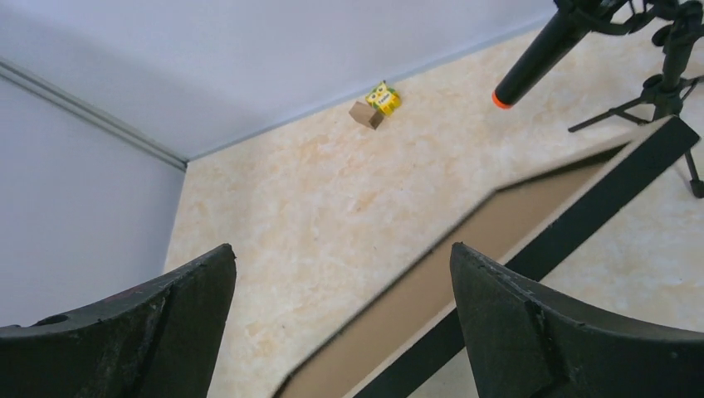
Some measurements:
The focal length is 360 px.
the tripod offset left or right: 30 centimetres to the right
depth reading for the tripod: 32 centimetres
